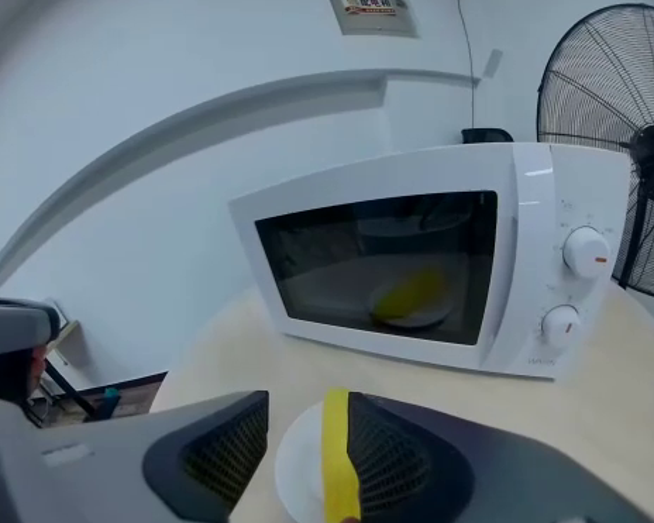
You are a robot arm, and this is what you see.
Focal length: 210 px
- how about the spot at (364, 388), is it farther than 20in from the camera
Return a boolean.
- false
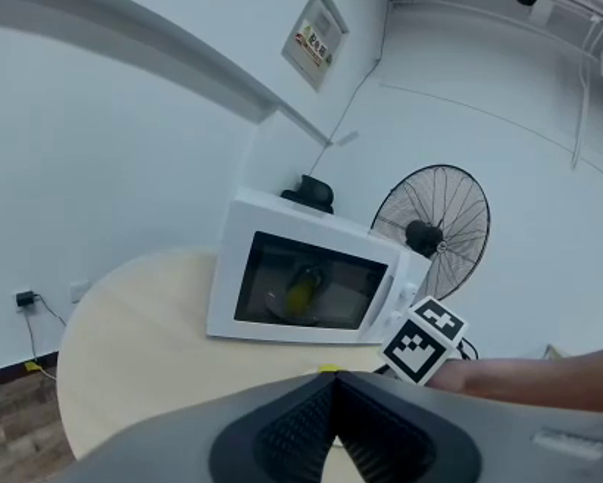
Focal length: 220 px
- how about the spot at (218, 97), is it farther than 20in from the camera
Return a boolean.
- true
